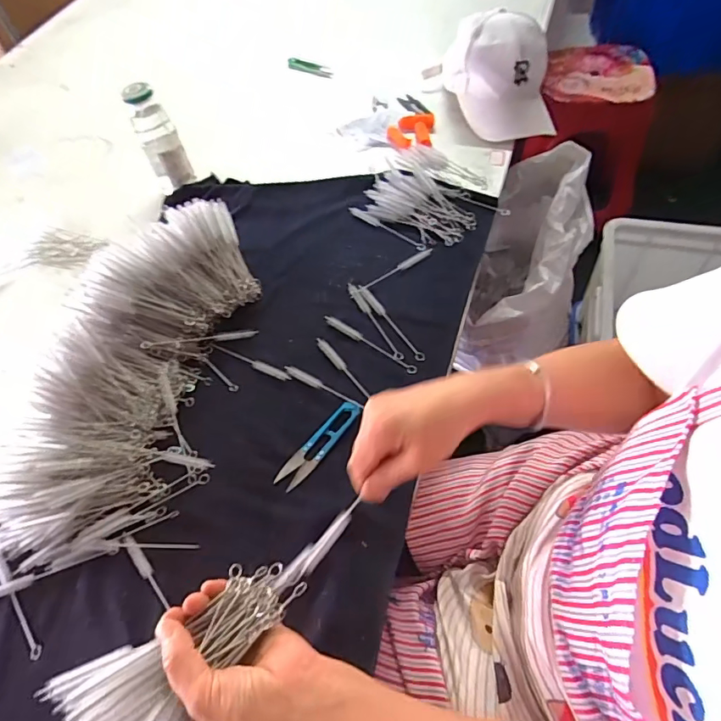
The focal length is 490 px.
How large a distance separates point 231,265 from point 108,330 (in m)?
0.166

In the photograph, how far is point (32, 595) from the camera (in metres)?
0.470

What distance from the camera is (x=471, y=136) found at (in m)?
0.804

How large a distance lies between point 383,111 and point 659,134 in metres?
0.936

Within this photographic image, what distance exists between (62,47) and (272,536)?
4.071 ft

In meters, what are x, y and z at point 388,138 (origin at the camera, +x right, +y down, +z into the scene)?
(0.045, -0.365, 0.811)

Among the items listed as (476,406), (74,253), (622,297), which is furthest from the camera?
(622,297)

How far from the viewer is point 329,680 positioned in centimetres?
31.2

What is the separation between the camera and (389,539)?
480mm

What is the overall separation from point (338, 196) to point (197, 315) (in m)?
0.300

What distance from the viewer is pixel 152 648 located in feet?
1.071

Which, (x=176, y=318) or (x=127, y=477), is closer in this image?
(x=127, y=477)

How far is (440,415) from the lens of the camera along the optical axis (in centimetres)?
36.9

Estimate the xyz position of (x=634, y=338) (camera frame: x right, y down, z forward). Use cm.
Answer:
(22.7, -1.8, 40.7)

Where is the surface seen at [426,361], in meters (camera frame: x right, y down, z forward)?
(0.078, 0.002, 0.585)

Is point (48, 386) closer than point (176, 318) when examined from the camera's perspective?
Yes

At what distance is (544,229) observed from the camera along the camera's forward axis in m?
0.839

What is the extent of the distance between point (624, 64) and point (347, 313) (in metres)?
1.071

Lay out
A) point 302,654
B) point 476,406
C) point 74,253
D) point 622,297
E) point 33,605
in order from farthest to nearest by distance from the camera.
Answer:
point 622,297
point 74,253
point 33,605
point 476,406
point 302,654

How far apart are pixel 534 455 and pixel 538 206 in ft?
2.311

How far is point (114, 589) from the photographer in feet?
1.528

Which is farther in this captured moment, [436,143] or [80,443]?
[436,143]

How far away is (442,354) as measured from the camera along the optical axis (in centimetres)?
58.7
